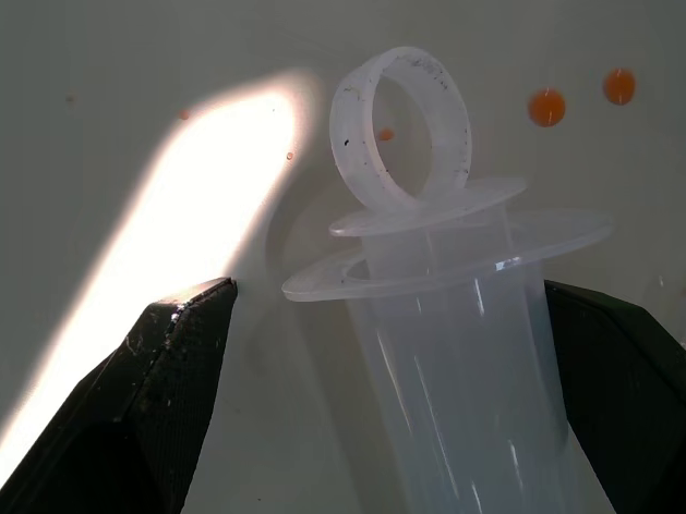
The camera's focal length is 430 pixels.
What depth would a depth sensor at the camera report for the barrel at (x=466, y=367)? Give it in meters.
0.080

For this image, determine the depth of the spot at pixel (x=414, y=354). Give it in meters.
0.083

How far does the spot at pixel (x=386, y=320) lie from the point of view of this shot? Give it in meters.
0.084

How far back from the lens is the spot at pixel (x=287, y=148)? Give it in meters.
0.098

Calculate the distance from the spot at pixel (x=135, y=103) to the barrel at (x=466, y=367). Give it in meters.
0.090

Compute the depth of the spot at pixel (x=216, y=259) in camera coordinates. Give it in meters.
0.101

Guess how far the spot at pixel (x=131, y=200) is from the lens. Give it in meters.
0.097

